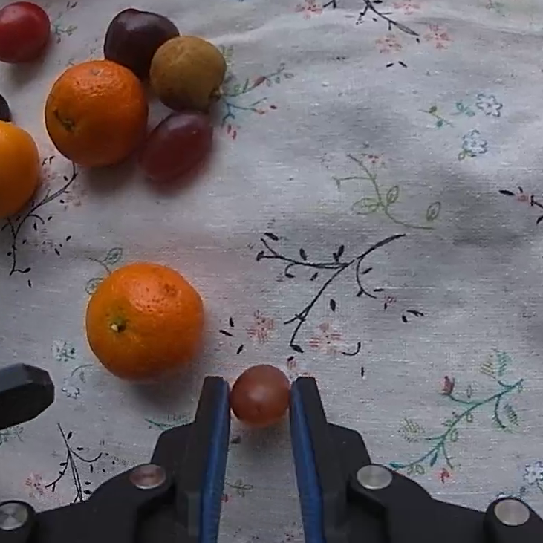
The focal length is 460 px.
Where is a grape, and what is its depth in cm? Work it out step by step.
Location: (174, 147)
Edge pixels: (144, 172), (209, 118)
Span in pixels = √((209 − 144)² + (172 − 118)²) = 85 px
Real span ≈ 2.9 cm
Depth = focal length × real span ÷ span in pixels = 460 × 2.9 ÷ 85 = 15.7 cm
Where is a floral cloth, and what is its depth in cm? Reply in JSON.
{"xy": [521, 184], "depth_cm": 12.3}
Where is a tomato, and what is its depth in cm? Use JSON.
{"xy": [18, 33], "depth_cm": 16.6}
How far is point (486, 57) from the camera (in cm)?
13.1
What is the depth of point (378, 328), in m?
0.137
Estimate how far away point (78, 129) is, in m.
0.139
